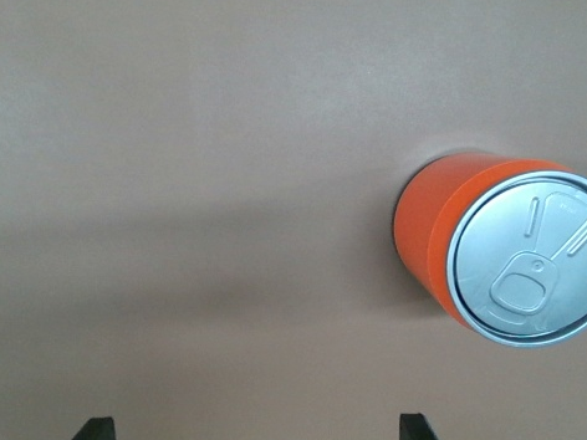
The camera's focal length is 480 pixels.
What's the depth of the point at (458,5) in this frame?
(A) 45.8 inches
(B) 178.0 inches
(C) 90.3 inches
(D) 23.2 inches
Answer: (D) 23.2 inches
How far does the camera sit from the point at (280,81)?
(A) 52.9 inches
(B) 35.6 inches
(C) 23.9 inches
(D) 78.5 inches
Answer: (C) 23.9 inches
Distance of the point at (386,179) from the lens?
(A) 24.7 inches
(B) 176.9 inches
(C) 47.7 inches
(D) 91.8 inches
Answer: (A) 24.7 inches
In this picture, how far from the camera is the point at (85,361)?
(A) 18.6 inches
(B) 26.8 inches
(C) 38.7 inches
Answer: (B) 26.8 inches
Let me check the distance from the point at (207,348) to the point at (312,331).
(A) 12.3 inches
(B) 2.9 inches
(C) 6.0 inches
(D) 25.3 inches
Answer: (C) 6.0 inches
